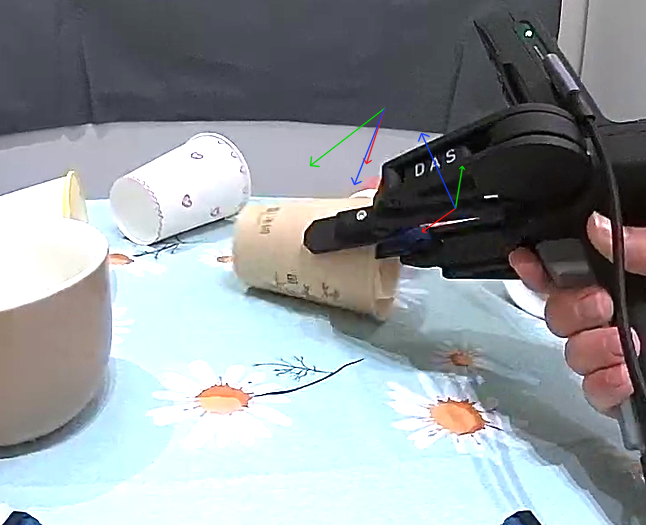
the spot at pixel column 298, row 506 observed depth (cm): 18.0
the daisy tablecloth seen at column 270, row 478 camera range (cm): 19.1
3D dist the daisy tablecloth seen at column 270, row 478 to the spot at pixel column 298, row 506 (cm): 1.6
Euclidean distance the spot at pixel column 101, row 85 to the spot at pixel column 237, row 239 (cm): 76.4
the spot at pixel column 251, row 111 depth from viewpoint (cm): 100.5
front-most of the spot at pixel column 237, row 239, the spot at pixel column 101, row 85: spot at pixel column 237, row 239
